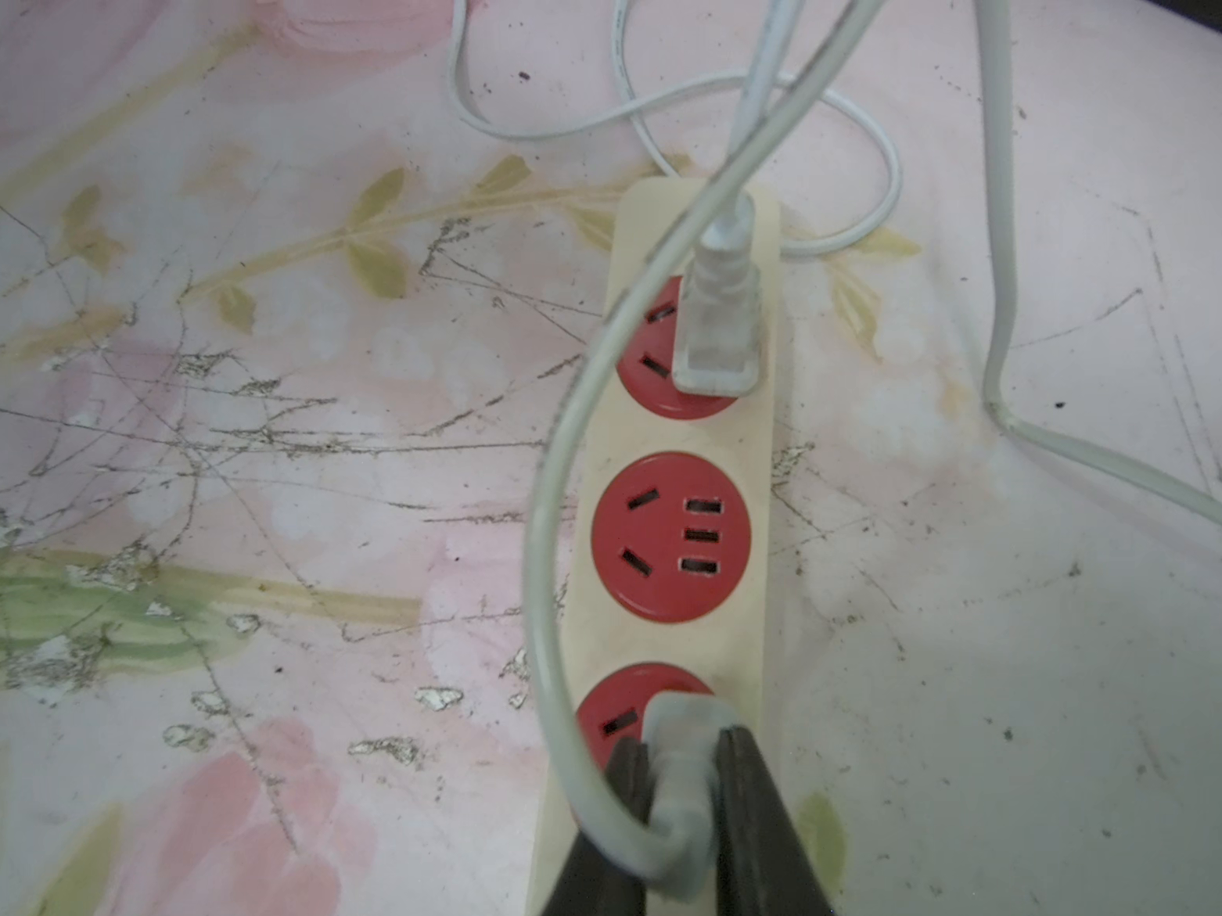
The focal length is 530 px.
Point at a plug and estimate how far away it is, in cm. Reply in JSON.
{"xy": [717, 346], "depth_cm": 11.1}
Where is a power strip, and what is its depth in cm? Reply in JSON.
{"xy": [608, 640], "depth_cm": 11.8}
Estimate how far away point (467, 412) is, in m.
0.165
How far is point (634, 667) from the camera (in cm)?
11.5
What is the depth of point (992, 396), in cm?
15.6
